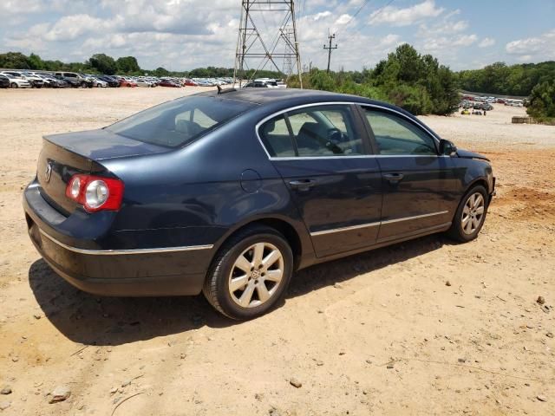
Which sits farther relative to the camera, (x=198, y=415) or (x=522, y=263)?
(x=522, y=263)

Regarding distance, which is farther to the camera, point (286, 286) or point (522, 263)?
point (522, 263)

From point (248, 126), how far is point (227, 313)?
4.49 feet

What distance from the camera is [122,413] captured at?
2650mm

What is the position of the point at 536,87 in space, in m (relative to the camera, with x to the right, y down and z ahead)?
(31.85, -14.89, 60.16)

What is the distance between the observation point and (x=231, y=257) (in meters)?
3.39

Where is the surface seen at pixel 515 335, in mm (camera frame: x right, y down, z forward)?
(1809, 972, 3715)

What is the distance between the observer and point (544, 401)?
9.71 feet

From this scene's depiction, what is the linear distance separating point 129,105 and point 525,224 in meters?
27.5

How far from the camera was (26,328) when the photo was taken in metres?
3.41

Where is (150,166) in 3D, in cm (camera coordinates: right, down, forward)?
(-81, -26, 311)

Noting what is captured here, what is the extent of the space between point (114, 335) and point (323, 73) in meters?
42.7

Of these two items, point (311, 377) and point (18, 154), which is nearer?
point (311, 377)

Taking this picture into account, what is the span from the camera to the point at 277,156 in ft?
12.1

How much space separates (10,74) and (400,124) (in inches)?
2213

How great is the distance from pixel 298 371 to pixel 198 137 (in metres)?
1.71

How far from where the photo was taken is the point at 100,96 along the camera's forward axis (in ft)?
127

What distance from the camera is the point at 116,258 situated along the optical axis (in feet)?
9.93

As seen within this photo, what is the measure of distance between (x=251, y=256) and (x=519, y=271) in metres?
3.01

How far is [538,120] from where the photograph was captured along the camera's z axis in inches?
1678

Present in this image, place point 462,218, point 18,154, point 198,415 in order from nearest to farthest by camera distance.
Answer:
point 198,415
point 462,218
point 18,154

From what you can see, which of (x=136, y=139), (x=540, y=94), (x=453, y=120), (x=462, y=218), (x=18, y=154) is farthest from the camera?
(x=540, y=94)

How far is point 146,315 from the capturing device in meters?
3.71
